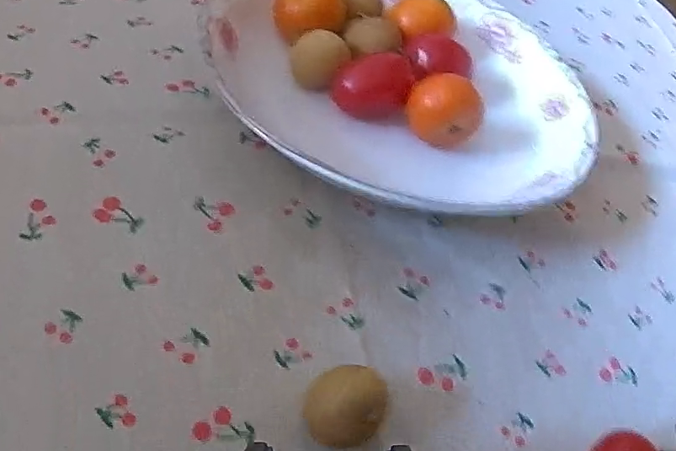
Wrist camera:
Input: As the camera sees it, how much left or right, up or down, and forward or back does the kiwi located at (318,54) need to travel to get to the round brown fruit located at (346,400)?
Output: Right: 10 millimetres, then down: 137 millimetres, then back: 69 millimetres
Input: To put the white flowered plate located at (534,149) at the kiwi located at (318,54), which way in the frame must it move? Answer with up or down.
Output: Up
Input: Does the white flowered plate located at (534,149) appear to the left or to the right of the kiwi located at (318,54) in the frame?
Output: Right
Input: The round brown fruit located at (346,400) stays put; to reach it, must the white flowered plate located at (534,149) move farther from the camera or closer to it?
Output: Closer
